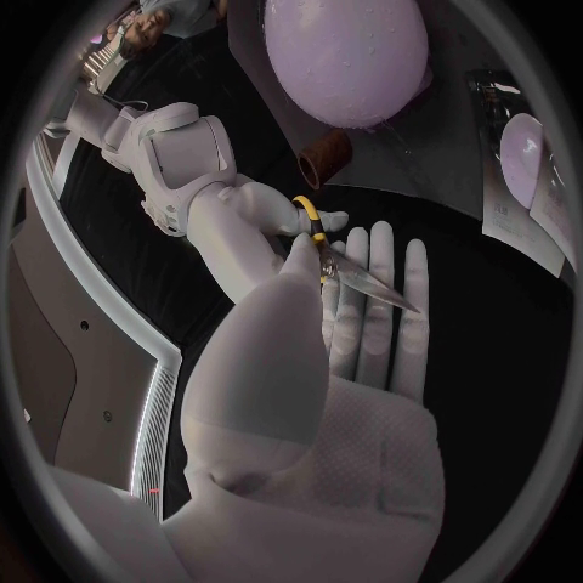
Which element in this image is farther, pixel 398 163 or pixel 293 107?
pixel 293 107

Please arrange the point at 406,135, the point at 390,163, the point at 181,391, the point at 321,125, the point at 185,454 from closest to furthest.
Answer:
the point at 406,135 < the point at 390,163 < the point at 321,125 < the point at 185,454 < the point at 181,391

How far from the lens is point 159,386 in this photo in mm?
1024

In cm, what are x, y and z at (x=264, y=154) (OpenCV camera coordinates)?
(-21.1, -79.1, 101.7)

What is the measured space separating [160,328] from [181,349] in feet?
0.85

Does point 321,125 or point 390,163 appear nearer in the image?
point 390,163

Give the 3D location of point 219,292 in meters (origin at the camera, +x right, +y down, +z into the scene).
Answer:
(-0.609, -0.003, 1.270)

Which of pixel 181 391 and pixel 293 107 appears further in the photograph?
pixel 181 391

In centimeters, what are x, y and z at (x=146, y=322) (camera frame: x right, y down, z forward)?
(-134.4, 21.9, 113.9)

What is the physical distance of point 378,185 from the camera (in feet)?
0.99

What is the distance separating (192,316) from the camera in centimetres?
129.8

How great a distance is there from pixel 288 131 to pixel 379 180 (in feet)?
1.26

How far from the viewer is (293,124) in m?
0.42

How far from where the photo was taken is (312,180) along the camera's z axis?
385 millimetres

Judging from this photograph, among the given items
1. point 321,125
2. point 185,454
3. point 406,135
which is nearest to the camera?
point 406,135

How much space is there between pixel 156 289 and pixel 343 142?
1.53 m

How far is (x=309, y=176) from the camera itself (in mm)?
385

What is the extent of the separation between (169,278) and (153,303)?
276 mm

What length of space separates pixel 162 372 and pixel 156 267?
723 millimetres

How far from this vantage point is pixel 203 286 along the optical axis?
123.0cm

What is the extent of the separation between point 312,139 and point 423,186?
0.34 m

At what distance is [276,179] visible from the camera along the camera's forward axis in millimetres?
1106

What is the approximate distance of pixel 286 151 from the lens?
1.05 metres
